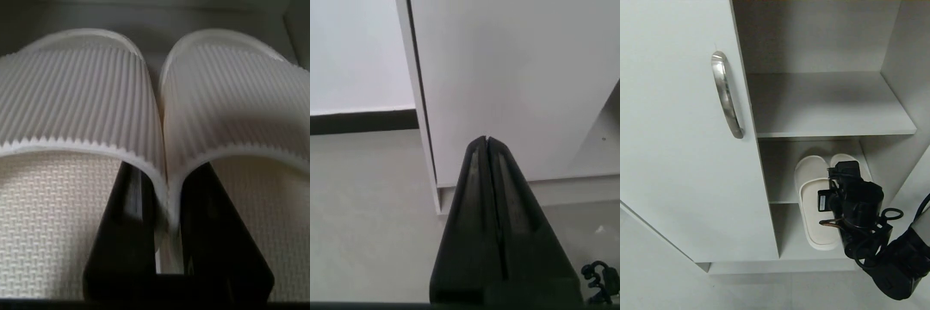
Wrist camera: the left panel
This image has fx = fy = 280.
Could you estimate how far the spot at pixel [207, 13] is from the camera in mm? In this image, the depth of the spot at pixel [207, 13] is roughly 261 millimetres.
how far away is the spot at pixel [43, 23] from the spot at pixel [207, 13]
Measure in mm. The spot at pixel [43, 23] lies at a distance from the spot at pixel [207, 13] of about 148 millimetres.
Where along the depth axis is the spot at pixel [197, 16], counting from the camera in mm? From the lens, the spot at pixel [197, 16] is about 256 millimetres away.
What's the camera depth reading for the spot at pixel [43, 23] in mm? From where the picture was taken, the spot at pixel [43, 23] is about 243 millimetres away.
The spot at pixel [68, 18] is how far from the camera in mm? The distance from the camera to the spot at pixel [68, 18] comes out to 245 millimetres.
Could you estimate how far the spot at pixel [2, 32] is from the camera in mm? The camera is separated from the spot at pixel [2, 32] by 231 millimetres.
